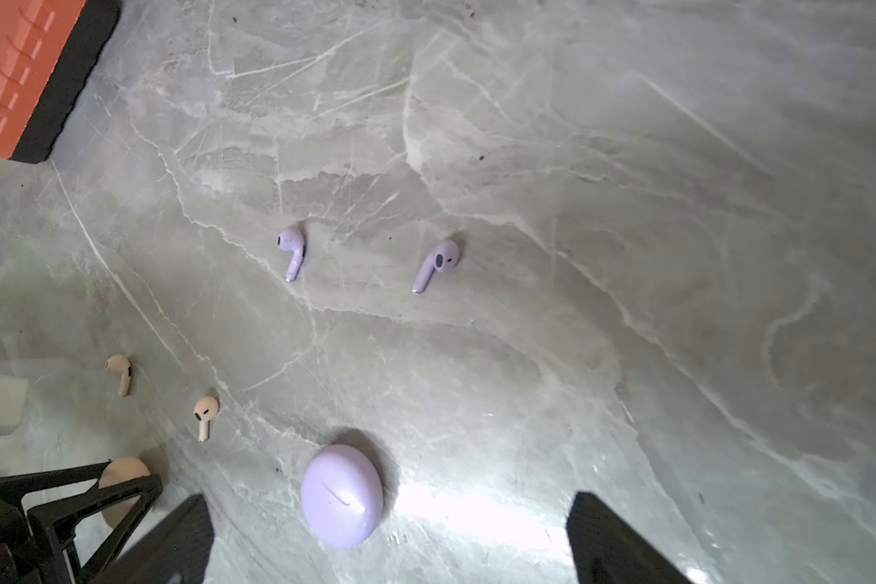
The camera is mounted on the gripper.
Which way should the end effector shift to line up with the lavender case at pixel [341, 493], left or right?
left
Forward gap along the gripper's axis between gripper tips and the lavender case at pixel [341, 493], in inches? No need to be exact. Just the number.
3
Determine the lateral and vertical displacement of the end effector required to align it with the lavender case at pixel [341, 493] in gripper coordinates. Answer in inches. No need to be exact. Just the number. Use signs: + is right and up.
[-1, -3]
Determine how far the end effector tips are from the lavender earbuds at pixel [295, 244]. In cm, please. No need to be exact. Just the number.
17
